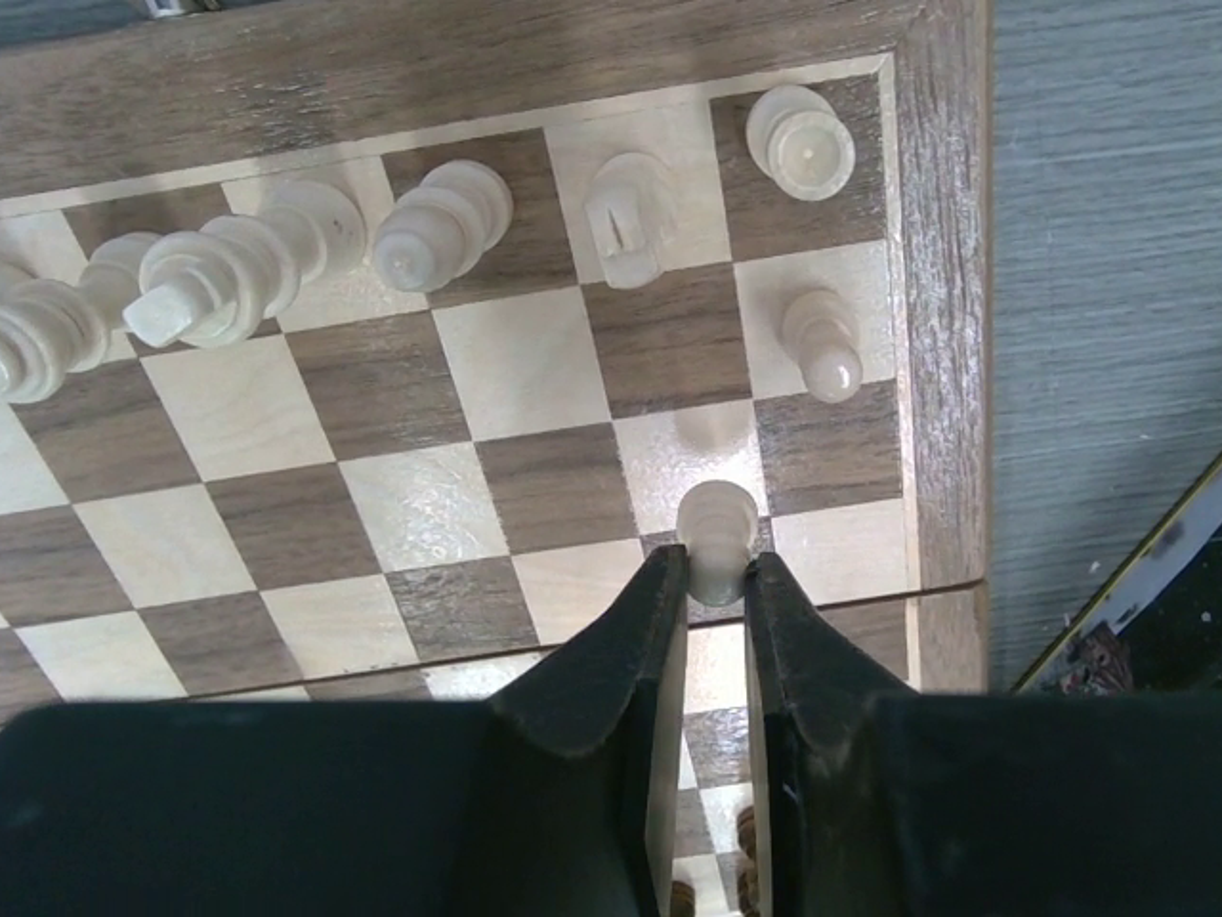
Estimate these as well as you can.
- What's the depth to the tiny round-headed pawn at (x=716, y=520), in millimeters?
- 153 millimeters.
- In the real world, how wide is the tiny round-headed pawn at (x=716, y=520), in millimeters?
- 14 millimeters.
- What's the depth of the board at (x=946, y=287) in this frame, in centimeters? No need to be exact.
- 17 centimeters.
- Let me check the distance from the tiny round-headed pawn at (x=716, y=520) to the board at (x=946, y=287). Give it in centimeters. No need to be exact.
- 7 centimeters.
